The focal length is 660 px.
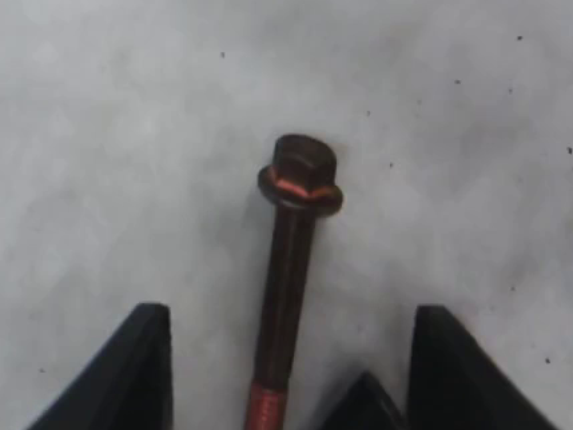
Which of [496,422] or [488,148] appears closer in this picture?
[496,422]

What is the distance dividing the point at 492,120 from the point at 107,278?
112mm

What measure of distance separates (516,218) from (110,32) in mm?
121

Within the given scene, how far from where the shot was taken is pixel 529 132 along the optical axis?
0.597ft

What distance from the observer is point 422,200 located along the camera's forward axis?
7.25 inches

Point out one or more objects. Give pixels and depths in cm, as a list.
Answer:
- bolt [286,318]: 17.2 cm

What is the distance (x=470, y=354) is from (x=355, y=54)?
3.58 inches

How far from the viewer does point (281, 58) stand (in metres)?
0.166

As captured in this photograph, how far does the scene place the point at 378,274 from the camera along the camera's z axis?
187 mm

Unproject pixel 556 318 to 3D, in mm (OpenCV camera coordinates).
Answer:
(80, 30, 200)

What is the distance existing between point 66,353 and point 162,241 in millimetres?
40

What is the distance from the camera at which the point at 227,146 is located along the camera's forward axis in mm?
171

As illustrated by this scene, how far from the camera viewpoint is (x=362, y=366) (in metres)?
0.192

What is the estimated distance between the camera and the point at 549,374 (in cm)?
20.7

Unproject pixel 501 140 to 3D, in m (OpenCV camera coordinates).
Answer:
(0.059, -0.021, 0.182)

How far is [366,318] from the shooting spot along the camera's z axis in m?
0.190

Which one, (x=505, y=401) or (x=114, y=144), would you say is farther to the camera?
(x=114, y=144)
